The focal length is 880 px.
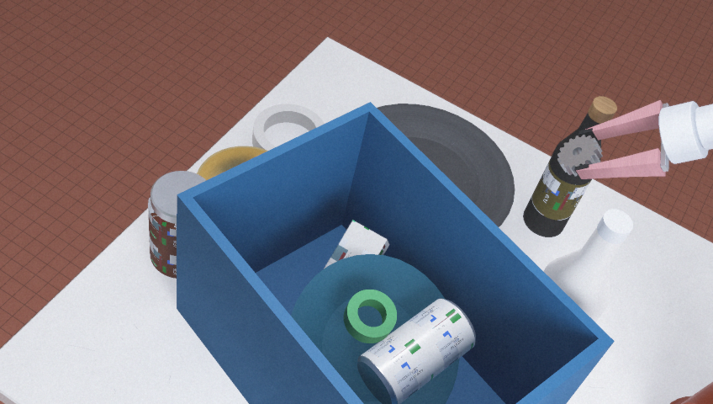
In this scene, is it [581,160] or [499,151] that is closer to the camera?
[581,160]

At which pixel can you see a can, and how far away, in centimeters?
(416, 352), 93.6 centimeters

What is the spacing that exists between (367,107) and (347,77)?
357 mm

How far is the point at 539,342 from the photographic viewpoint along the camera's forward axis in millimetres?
949

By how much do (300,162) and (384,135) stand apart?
102 mm

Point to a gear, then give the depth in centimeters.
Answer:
[579, 153], 104.7 centimeters

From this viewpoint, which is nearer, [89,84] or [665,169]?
[665,169]

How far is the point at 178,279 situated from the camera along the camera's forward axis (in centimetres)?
101.0

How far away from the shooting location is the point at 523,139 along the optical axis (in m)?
2.616

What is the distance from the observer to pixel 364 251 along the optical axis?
1.013 m

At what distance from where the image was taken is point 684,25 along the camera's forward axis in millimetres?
3098

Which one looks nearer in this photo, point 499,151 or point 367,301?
point 367,301

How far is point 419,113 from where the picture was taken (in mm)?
1321

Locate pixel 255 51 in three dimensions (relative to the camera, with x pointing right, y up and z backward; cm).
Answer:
(-30.6, 45.3, -266.6)

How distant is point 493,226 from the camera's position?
0.937 metres

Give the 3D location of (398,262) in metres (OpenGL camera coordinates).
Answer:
(0.048, -0.069, -1.017)

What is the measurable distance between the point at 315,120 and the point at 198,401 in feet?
1.474

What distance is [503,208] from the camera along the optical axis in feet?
4.032

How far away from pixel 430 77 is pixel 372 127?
5.697 ft
